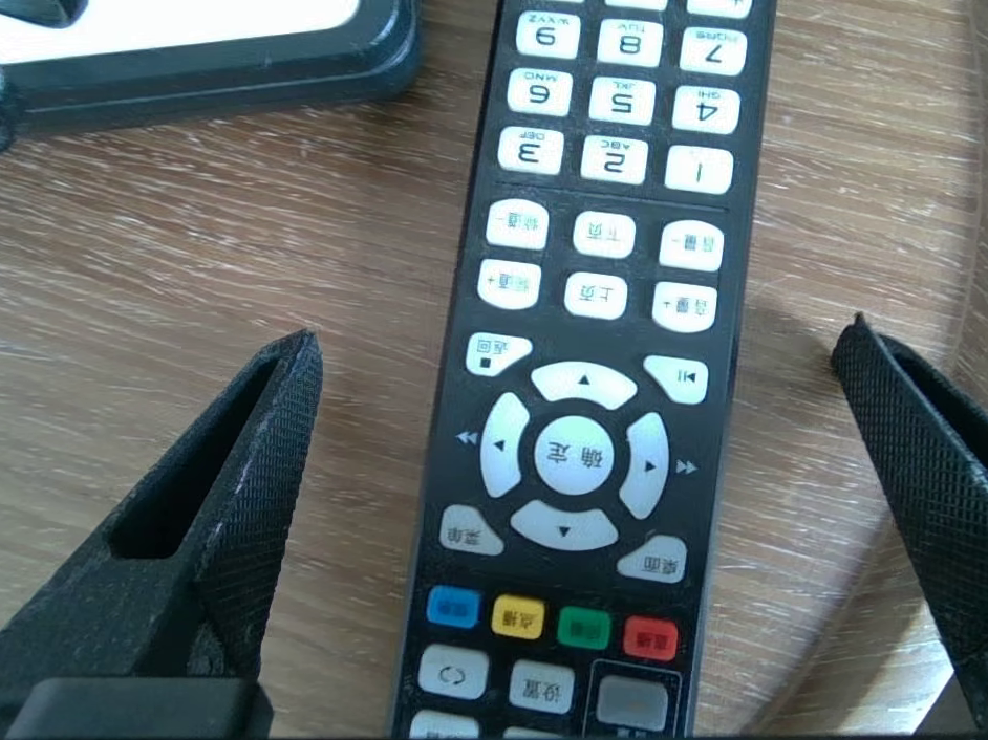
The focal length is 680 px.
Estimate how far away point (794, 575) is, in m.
0.14
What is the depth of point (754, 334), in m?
0.15
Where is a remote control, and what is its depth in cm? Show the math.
Position in the image: (559, 580)
Endpoints: (443, 351), (733, 387)
Size in pixels = sqrt((733 - 443)^2 + (387 - 351)^2) = 292 px
Real size ≈ 5.2 cm
Depth = focal length * real size / size in pixels = 680 * 5.2 / 292 = 12.1 cm
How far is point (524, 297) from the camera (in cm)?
12.2
